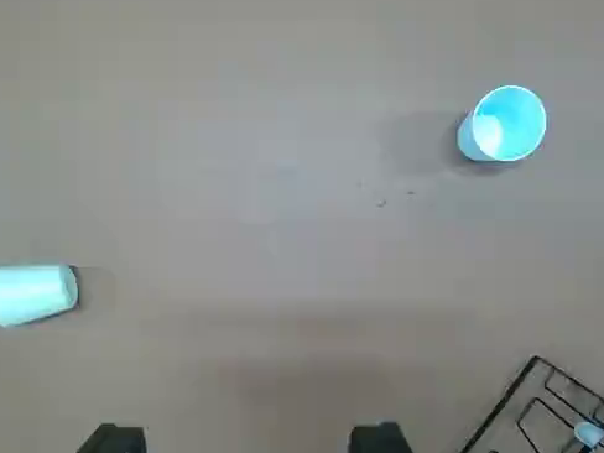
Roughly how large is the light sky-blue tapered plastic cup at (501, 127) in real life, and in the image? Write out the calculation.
Actual size ≈ 8.2 cm
Edges: (501, 87), (501, 161)
Size in pixels = 161 - 87 = 74 px
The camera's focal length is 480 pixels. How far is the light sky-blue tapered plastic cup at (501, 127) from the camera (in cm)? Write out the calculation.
Depth = focal length × actual size / size in pixels = 480 × 8.2 / 74 = 53.2 cm
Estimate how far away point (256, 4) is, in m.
0.56
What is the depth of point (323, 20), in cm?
56.4
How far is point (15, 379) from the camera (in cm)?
63.2
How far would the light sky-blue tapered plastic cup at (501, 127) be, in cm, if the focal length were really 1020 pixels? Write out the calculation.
Depth = focal length × actual size / size in pixels = 1020 × 8.2 / 74 = 113.0 cm
